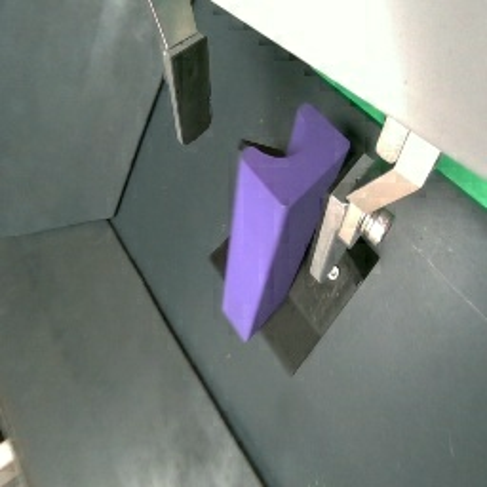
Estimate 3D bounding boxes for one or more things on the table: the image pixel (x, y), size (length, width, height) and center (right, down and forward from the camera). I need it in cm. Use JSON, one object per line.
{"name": "purple plastic block", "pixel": [278, 200], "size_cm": [14.7, 3.6, 14.0], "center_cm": [2.6, 0.0, 22.7]}

